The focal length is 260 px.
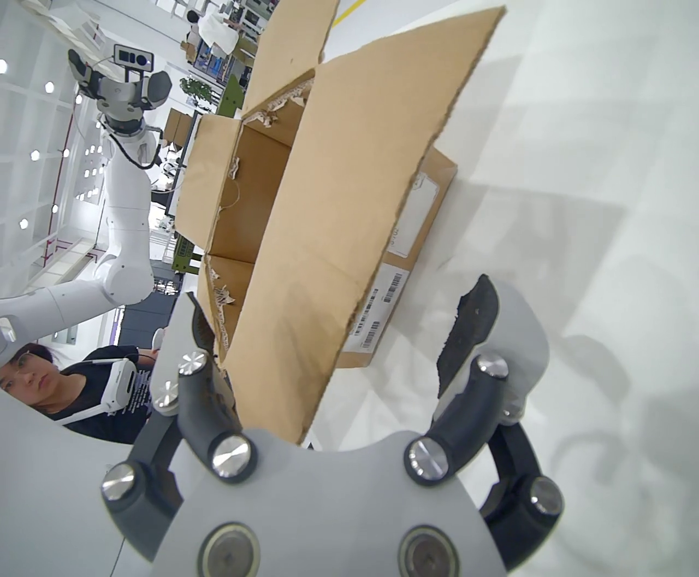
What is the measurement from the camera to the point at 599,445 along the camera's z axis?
131 millimetres

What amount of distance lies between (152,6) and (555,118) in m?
7.719

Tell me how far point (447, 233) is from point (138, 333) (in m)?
5.393

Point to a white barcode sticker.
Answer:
(383, 307)

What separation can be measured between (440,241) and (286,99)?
19.5 centimetres

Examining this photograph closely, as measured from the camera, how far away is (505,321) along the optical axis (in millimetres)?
78

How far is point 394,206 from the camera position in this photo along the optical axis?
86 mm

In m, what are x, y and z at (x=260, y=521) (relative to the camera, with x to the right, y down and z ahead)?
(-0.014, 0.045, 0.045)

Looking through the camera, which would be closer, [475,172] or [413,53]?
[413,53]

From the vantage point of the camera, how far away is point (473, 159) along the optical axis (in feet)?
0.777

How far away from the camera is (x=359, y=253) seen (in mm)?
97

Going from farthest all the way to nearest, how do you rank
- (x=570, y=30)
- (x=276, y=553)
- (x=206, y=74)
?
(x=206, y=74) → (x=570, y=30) → (x=276, y=553)

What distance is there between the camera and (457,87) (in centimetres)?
7.6

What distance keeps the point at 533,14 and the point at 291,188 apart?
27.8 centimetres

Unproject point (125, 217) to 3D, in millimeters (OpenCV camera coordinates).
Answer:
(-454, -128, 543)

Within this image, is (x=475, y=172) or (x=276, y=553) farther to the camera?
(x=475, y=172)

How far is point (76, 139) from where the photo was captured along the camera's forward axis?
198.18 inches

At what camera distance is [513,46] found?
0.215 meters
